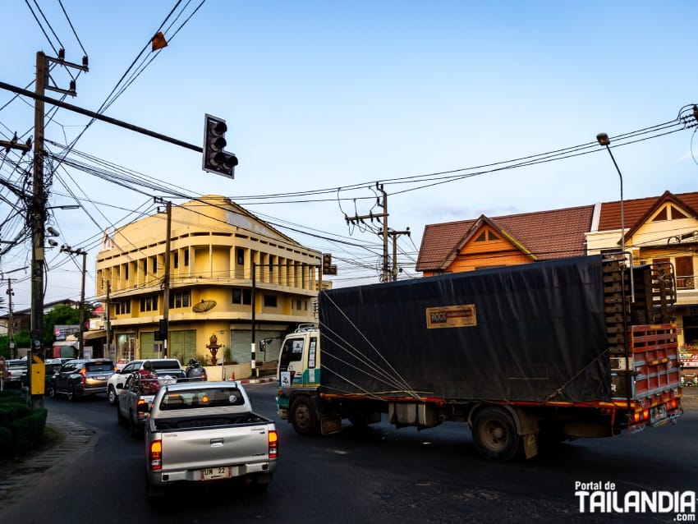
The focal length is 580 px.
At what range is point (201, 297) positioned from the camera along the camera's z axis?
143 feet

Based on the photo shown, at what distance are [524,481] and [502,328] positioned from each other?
9.08ft

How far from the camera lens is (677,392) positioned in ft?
34.0

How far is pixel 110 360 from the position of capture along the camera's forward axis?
88.0 feet

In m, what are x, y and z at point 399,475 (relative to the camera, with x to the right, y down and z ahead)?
(0.83, 3.49, 9.46)

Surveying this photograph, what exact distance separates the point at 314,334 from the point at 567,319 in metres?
6.73

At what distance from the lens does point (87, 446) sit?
13.6 metres

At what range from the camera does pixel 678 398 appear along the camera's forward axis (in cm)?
1034

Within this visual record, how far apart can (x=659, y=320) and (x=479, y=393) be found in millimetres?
3389

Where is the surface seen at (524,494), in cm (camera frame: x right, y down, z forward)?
(241, 319, 793)

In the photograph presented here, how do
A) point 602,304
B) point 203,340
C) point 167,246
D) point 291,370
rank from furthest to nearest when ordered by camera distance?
point 203,340
point 167,246
point 291,370
point 602,304

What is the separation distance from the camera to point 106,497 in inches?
332

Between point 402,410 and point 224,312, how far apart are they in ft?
105

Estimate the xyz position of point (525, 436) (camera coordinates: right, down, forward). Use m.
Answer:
(3.07, 3.04, 10.09)

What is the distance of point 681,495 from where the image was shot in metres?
7.64

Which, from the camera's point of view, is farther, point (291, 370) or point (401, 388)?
point (291, 370)

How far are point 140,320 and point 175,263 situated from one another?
6857 mm

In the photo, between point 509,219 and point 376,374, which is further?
point 509,219

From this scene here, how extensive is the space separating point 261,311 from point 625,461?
38.7m

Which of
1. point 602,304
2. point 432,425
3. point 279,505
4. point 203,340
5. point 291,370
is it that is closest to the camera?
point 279,505

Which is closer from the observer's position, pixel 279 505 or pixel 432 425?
pixel 279 505

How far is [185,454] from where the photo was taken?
7.43 m

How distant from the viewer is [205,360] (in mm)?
41531
